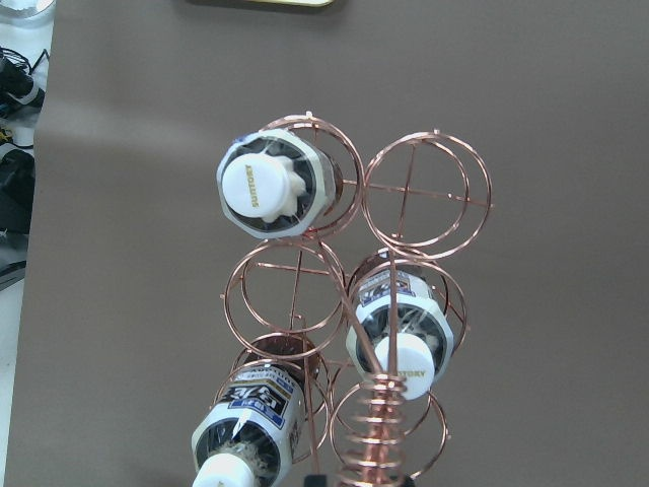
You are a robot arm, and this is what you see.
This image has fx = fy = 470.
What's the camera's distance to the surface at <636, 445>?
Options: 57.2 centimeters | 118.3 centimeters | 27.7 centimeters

57.2 centimeters

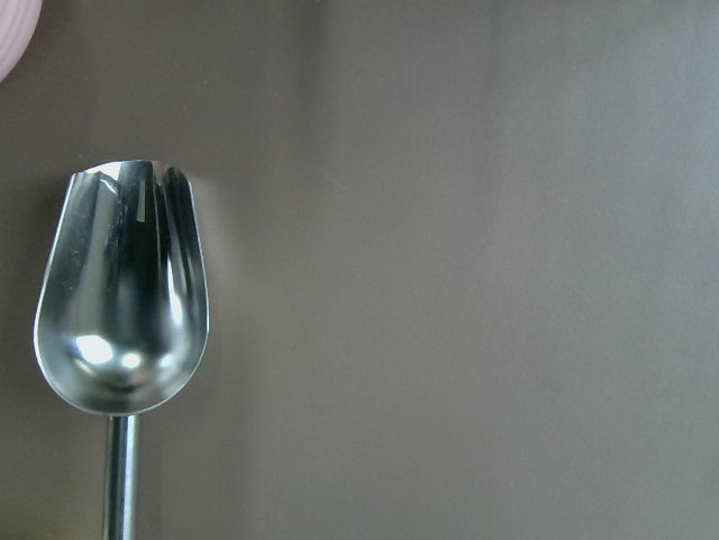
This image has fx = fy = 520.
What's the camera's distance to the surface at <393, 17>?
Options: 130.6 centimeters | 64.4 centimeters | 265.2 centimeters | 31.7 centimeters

31.7 centimeters

